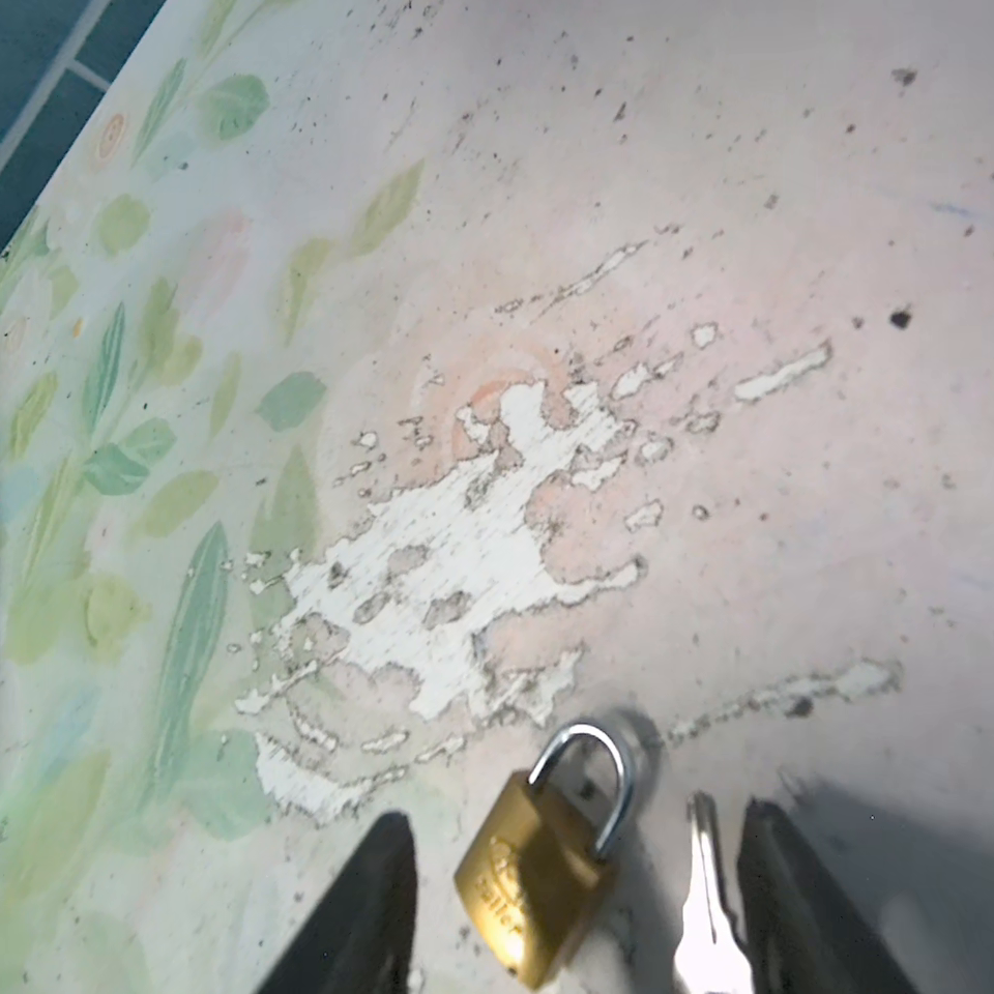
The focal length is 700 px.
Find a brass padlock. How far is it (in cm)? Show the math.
Location: (533, 879)
Opposite edges: (490, 813), (613, 885)
Apparent size = √((613 − 490)² + (885 − 813)²) = 143 px
Real size ≈ 2.1 cm
Distance = focal length × real size ÷ apparent size = 700 × 2.1 ÷ 143 = 10.3 cm
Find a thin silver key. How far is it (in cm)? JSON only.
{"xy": [712, 970], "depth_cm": 9.7}
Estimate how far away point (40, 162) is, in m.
0.405
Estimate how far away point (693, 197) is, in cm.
13.4
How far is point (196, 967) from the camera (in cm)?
15.2
